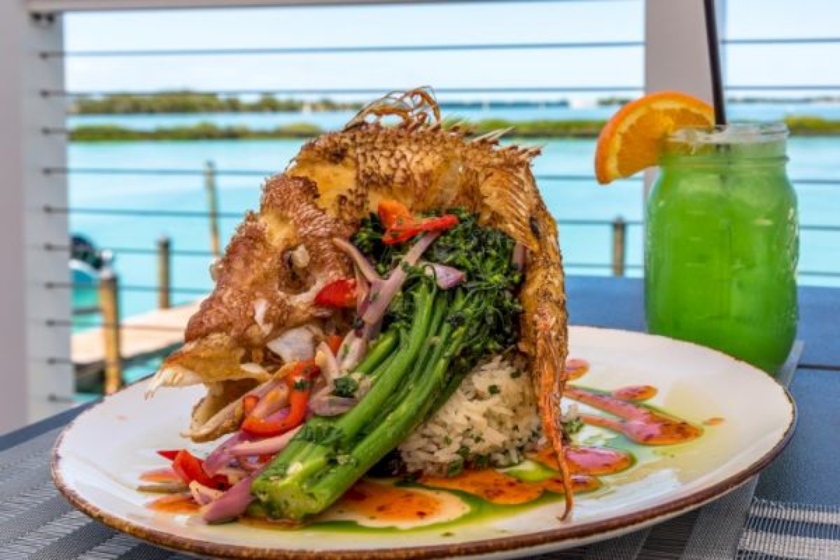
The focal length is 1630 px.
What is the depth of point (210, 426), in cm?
67.6
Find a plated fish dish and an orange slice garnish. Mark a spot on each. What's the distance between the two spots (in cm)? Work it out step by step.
Plated fish dish: pixel (377, 325), depth: about 68.4 cm
Orange slice garnish: pixel (646, 132), depth: about 83.9 cm
Gap across the image: about 16.4 cm
Depth gap = 83.9 - 68.4 = 15.5 cm
Straight-line distance = sqrt(gap across the image^2 + depth gap^2) = sqrt(16.4^2 + 15.5^2) = 22.6 cm
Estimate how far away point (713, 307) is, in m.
0.82
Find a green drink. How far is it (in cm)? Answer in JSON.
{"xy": [724, 242], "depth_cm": 81.6}
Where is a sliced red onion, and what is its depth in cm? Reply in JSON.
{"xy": [395, 280], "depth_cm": 69.4}
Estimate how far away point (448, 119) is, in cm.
76.6
